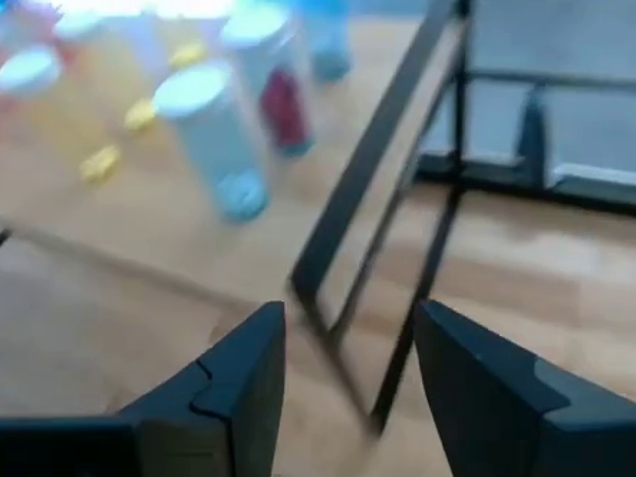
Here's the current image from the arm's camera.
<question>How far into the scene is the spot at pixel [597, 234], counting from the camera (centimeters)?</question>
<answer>33 centimeters</answer>
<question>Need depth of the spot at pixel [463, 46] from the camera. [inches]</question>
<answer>11 inches</answer>
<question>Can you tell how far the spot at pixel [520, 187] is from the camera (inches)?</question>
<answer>14 inches</answer>
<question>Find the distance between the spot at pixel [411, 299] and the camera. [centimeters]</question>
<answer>33 centimeters</answer>
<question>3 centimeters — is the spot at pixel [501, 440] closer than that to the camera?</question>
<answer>No</answer>
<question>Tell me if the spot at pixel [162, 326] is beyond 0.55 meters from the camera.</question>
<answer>No</answer>
